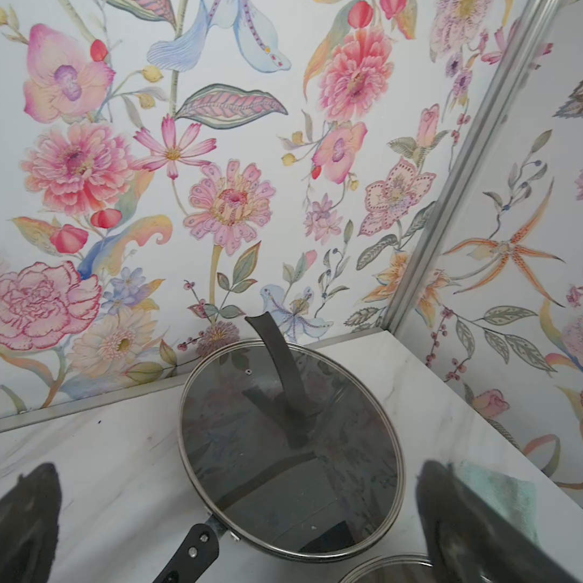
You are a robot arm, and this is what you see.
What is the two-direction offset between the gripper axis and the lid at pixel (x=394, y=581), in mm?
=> Right by 158 millimeters, down by 341 millimeters.
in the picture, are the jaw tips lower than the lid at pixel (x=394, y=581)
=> No.
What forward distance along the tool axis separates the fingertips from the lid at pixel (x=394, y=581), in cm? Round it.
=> 14 centimeters.
